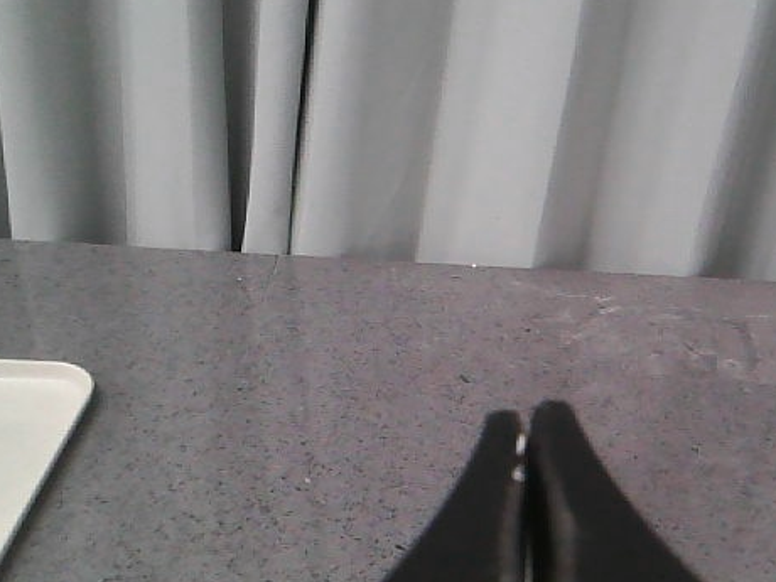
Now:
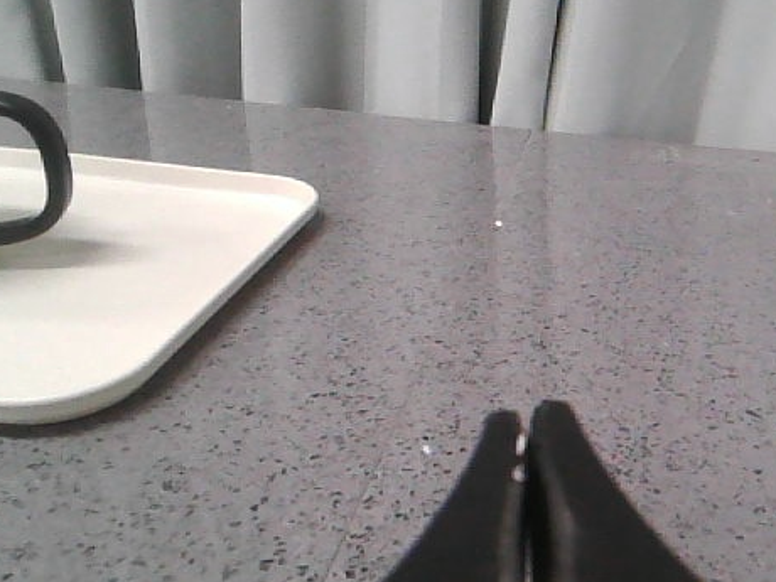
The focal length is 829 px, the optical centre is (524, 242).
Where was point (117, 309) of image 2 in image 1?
out of view
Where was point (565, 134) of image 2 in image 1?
[308, 257]
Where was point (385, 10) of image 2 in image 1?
[141, 164]
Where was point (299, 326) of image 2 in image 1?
[88, 517]
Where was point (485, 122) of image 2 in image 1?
[237, 248]
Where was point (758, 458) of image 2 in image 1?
out of view
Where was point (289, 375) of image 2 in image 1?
[85, 564]
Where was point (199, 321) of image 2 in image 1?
[13, 531]
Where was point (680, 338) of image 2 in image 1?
[366, 484]
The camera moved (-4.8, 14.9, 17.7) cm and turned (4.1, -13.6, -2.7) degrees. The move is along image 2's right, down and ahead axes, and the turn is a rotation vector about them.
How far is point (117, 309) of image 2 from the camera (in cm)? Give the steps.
Match in image 1: out of view, so can't triangulate
Estimated depth ≈ 33.2 cm
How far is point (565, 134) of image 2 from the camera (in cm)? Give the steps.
Match in image 1: (308, 257)
Lens distortion: small
Corrected for the turn = (308, 257) rotated by (-4.1, 13.6, 2.7) degrees = (507, 310)
Shift in y = 310 - 134 = 176 px
Pixels from centre = 310 - 242 = 68 px
Depth = (focal length * move down - pixels from centre * move ahead) / shift = (829 * 14.9 - 68 * 17.7) / 176 = (12352.1 - 1203.6) / 176 = 11148.5 / 176 = 63.3 cm
